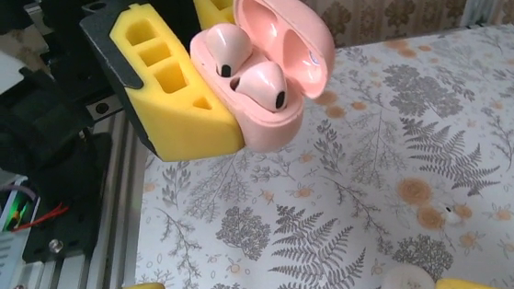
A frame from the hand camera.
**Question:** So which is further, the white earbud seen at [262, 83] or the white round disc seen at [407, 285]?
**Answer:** The white round disc.

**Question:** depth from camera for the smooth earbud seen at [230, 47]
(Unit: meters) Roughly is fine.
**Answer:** Approx. 0.12m.

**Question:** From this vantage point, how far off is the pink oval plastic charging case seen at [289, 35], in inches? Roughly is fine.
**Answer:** Approx. 5in.

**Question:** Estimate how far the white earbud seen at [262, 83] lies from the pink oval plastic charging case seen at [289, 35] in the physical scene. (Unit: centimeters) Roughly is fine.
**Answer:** Approx. 2cm.

